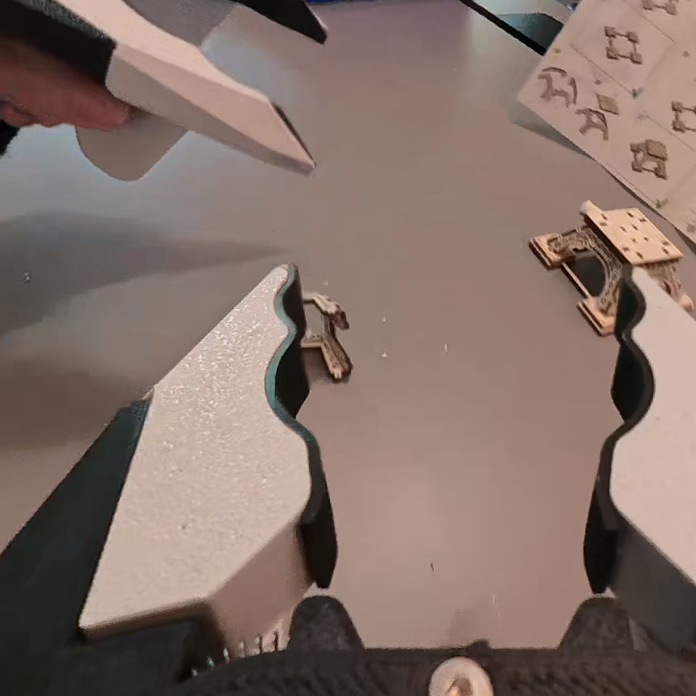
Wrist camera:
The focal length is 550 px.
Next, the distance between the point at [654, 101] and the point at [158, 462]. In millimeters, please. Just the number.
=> 457
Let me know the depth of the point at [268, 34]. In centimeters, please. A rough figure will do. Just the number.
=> 49
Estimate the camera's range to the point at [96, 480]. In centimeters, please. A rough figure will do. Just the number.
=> 8
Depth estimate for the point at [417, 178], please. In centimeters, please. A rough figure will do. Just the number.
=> 38
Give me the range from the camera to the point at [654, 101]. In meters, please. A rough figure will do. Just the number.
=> 0.38
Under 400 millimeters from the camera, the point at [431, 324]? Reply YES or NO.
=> YES
